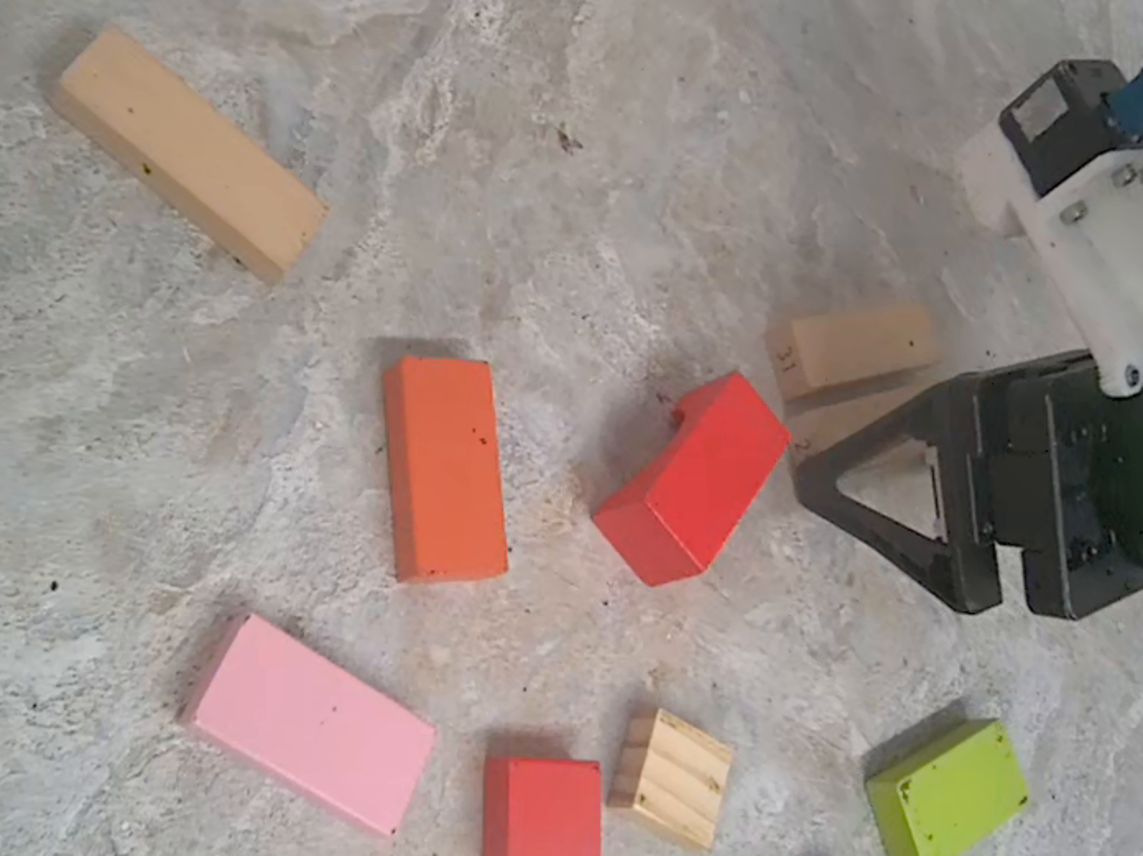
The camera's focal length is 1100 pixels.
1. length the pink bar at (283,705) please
Around 2.4 in, longest side.
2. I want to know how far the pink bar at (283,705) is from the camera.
About 11.0 in.
